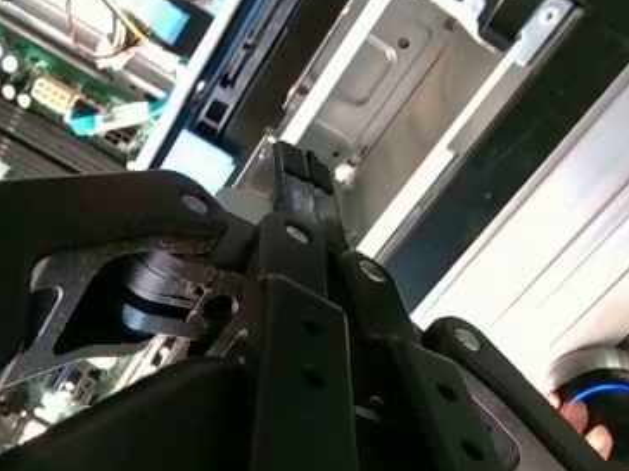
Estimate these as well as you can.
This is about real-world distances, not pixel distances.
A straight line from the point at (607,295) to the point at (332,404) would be 39.0 cm long.
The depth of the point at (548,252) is 42.0 cm.
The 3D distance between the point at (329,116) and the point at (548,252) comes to 15.7 cm.
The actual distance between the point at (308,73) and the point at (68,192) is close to 13.1 cm.
